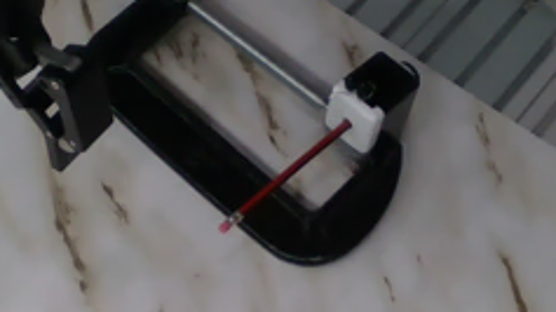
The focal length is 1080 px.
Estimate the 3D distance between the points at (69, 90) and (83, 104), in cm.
1.7
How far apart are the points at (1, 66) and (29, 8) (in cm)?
4.4
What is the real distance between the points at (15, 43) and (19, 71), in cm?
2.3
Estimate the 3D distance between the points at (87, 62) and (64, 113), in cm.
3.1
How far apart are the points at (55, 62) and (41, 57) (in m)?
0.010
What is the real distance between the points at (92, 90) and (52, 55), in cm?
2.9
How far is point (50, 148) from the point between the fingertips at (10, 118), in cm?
5.3
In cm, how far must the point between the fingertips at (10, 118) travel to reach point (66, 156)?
5.7
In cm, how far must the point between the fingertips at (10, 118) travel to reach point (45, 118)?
7.4
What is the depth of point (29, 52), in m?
0.556
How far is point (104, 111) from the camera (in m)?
0.583
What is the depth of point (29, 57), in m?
0.554
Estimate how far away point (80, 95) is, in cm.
56.1
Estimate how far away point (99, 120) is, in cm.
58.7
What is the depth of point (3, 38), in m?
0.548
